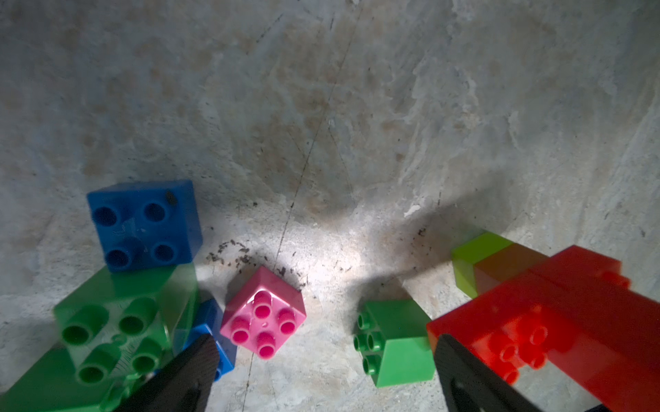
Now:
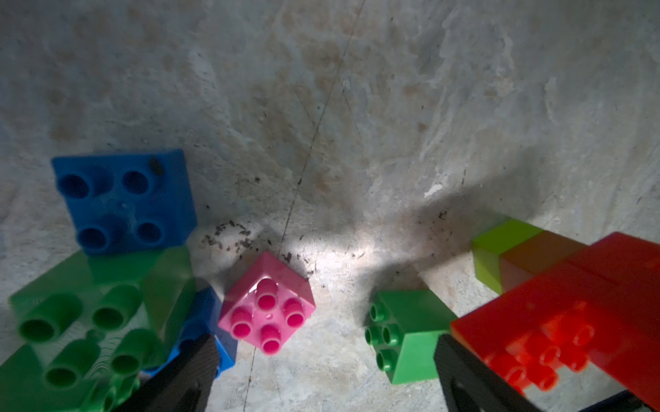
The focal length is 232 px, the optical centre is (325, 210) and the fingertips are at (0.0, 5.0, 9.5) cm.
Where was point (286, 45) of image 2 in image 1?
[279, 93]
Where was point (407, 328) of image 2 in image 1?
[389, 335]
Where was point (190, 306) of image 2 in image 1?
[196, 315]
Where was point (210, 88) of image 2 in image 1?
[215, 130]
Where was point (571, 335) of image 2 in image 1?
[528, 334]
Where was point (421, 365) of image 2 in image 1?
[402, 369]
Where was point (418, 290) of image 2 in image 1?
[402, 300]
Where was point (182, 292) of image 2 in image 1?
[189, 302]
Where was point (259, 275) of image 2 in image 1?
[256, 287]
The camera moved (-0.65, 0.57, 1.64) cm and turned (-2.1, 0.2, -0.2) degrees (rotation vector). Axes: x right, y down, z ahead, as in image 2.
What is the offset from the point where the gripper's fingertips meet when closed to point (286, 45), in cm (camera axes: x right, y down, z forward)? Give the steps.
Same point in image 1: (279, 93)
Lens distortion: small
Corrected for the turn = (279, 93) rotated by (2.1, -0.2, 0.2) degrees = (278, 82)
Shift in y = 82 - 45 = 37 px
Pixels from centre = 82 - 210 = -128 px
Depth = (focal length * move down - pixels from centre * move ahead) / shift = (232 * 0.57 - (-128) * 1.64) / 37 = (132.24 - (-209.92)) / 37 = 342.16 / 37 = 9.2 cm
Right of the camera ~ -1.6 cm
Down from the camera ~ -6.2 cm
Offset = (right, down, depth) - fingertips = (-1.6, -6.2, 9.2) - (0.0, 5.0, 9.5) = (-1.6, -11.2, -0.3) cm
Would closing now pinch that exact spot? no
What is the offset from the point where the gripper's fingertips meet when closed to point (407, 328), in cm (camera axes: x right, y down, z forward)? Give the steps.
Same point in image 1: (389, 335)
Lens distortion: small
Corrected for the turn = (389, 335) rotated by (2.1, -0.2, 0.2) degrees = (387, 324)
Shift in x = 387 - 407 = -20 px
Pixels from centre = 387 - 325 = 62 px
Depth = (focal length * move right - pixels from centre * move ahead) / shift = (232 * (-0.65) - 62 * 1.64) / (-20) = (-150.8 - 101.68) / (-20) = -252.48 / (-20) = 12.6 cm
Right of the camera ~ 4.5 cm
Down from the camera ~ 6.1 cm
Offset = (right, down, depth) - fingertips = (4.5, 6.1, 12.6) - (0.0, 5.0, 9.5) = (4.5, 1.1, 3.1) cm
Would closing now pinch that exact spot? no
